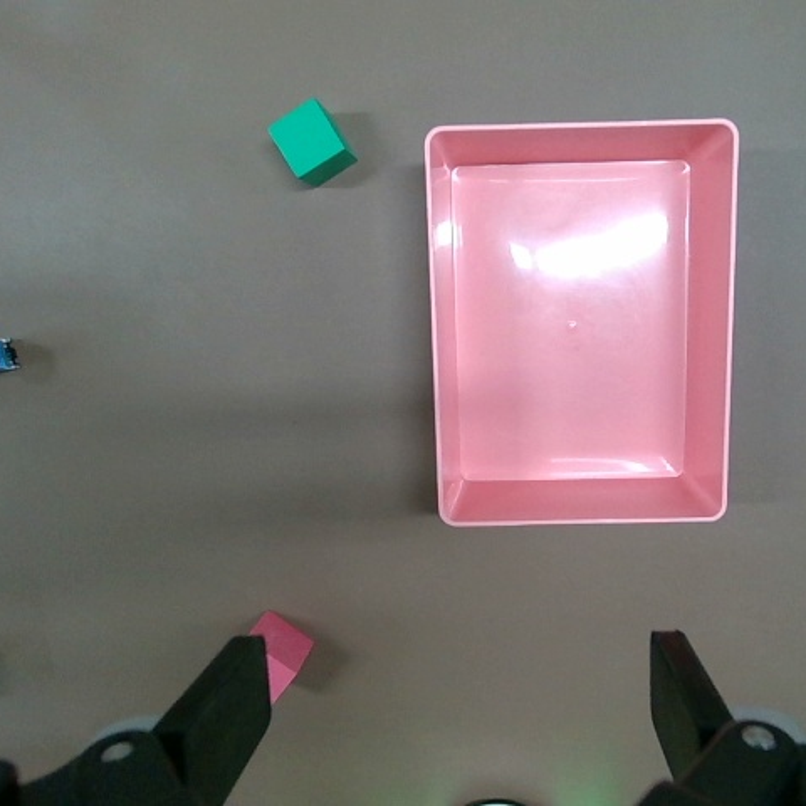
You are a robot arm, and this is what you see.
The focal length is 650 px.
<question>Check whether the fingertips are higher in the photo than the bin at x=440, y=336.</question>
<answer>no</answer>
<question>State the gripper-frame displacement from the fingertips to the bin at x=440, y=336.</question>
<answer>1 inch left / 3 inches up / 15 inches forward</answer>
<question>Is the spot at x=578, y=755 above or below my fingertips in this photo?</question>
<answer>below</answer>
